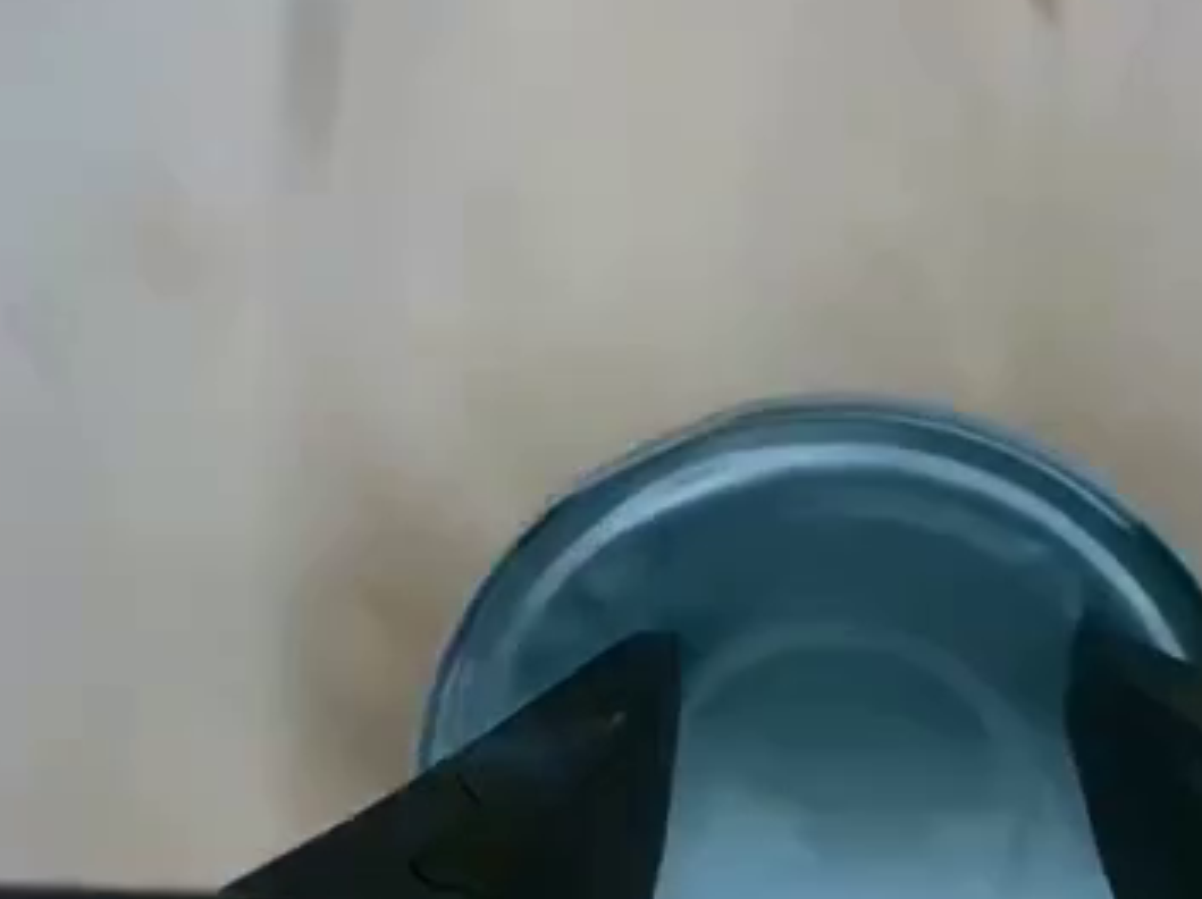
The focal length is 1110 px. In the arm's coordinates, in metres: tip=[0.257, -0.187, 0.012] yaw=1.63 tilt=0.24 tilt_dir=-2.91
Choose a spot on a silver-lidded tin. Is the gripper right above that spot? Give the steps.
Silver-lidded tin: at (818, 532)
Where the gripper would land: (843, 666)
Offset right in the image ≈ -0.003 m
Offset up in the image ≈ 0.014 m
Image right, in the arm's axes = (cos(yaw), sin(yaw)) = (cos(1.63), sin(1.63)) = (-0.059, 0.998)
Image up, in the arm's axes = (-sin(yaw), cos(yaw)) = (-0.998, -0.059)
Move = offset right · image right + offset up · image up = -0.003 · (-0.059, 0.998) + 0.014 · (-0.998, -0.059) = (-0.014, -0.004) m
Goal = tip + move = (0.257, -0.187) + (-0.014, -0.004) = (0.243, -0.191) m
Distance to move = √((-0.014)² + (-0.004)²) = 0.015 m
Lined up (within 0.02 m)? 0.015 < 0.02, so yes
